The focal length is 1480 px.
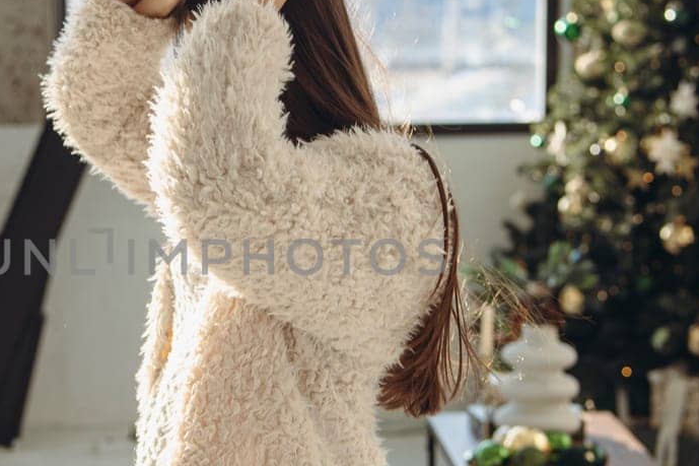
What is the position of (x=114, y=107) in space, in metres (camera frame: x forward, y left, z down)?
(1.60, 0.26, -0.14)

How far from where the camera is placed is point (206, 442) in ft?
4.51

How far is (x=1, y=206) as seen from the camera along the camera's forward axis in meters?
5.15

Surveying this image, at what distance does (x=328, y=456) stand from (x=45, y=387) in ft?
13.0

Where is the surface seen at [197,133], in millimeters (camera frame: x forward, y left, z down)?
(1318, 136, -89)

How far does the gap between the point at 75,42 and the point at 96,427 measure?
383cm

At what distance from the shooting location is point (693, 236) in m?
4.48

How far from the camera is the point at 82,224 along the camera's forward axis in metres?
5.18

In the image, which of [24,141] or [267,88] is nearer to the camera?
[267,88]

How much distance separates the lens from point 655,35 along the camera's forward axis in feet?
15.0

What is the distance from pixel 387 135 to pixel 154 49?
330 mm

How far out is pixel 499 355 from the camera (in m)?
2.93

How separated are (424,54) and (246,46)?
4.24m

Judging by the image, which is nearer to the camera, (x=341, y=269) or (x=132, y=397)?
(x=341, y=269)

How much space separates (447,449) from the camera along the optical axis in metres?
3.28

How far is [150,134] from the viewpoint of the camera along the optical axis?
163 centimetres

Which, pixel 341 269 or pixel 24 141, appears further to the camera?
pixel 24 141

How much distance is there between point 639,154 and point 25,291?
6.69 ft

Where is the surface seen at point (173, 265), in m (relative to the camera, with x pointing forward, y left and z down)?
(1.54, 0.18, 0.03)

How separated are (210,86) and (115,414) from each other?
13.5 ft

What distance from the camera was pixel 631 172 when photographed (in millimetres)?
4521
